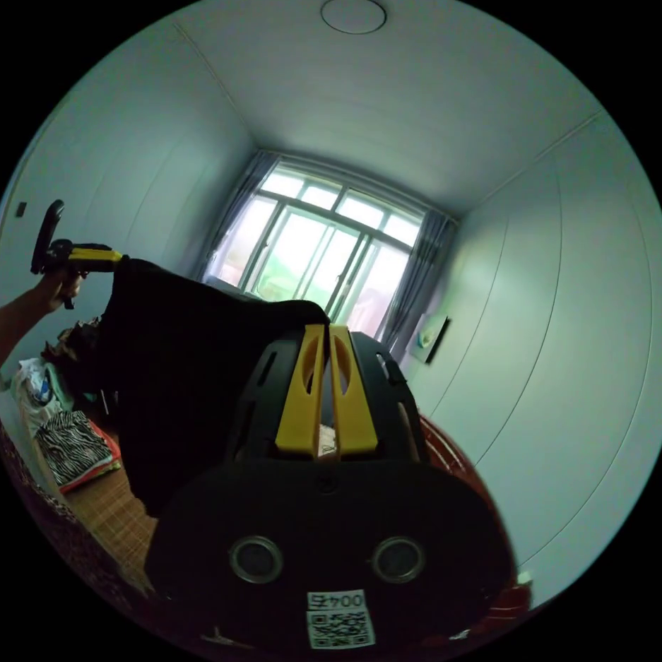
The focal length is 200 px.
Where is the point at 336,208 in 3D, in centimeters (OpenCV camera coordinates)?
(8.6, -196.0, 281.4)

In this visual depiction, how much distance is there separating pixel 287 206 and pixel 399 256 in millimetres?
2008

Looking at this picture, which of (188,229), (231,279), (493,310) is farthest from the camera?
(231,279)

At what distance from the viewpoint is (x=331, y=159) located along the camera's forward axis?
2.418m

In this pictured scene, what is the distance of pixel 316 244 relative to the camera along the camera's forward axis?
2991 mm

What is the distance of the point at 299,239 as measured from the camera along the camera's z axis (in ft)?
9.813

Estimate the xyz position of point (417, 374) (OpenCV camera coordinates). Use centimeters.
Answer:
(106.9, 53.9, 226.5)

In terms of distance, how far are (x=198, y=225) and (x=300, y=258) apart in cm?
175.6

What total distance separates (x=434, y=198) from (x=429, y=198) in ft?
0.349

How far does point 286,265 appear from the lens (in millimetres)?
3076

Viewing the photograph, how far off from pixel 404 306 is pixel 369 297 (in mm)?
566

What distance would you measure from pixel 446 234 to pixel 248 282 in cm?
332.7

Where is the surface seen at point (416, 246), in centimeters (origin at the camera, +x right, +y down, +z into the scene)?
(130.1, -129.7, 268.1)

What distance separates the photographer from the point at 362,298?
3057 millimetres

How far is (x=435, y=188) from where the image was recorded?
2.131 m

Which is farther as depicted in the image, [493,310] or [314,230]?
[314,230]

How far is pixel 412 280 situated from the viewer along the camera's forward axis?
2749 millimetres

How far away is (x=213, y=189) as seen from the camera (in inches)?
87.08

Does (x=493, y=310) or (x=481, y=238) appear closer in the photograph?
(x=493, y=310)

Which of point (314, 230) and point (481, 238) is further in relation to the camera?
point (314, 230)

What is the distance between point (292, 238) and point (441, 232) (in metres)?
2.392

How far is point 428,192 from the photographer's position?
7.503 ft

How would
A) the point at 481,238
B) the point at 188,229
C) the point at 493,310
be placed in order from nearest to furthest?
the point at 493,310, the point at 481,238, the point at 188,229
